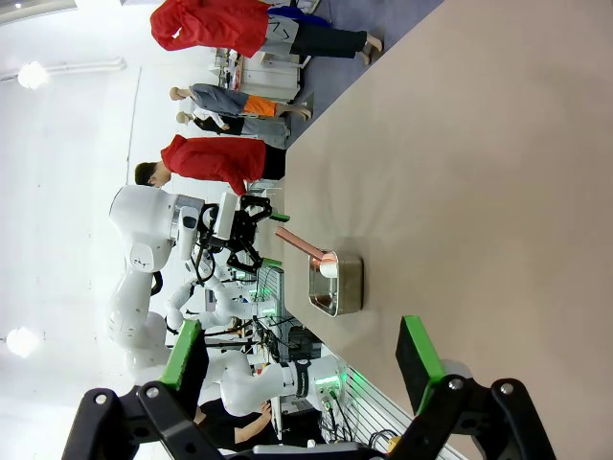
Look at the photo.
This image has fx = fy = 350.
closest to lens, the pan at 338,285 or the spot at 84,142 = pan at 338,285
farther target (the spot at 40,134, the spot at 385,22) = spot at 40,134
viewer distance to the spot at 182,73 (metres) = 4.38
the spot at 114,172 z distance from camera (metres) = 4.05
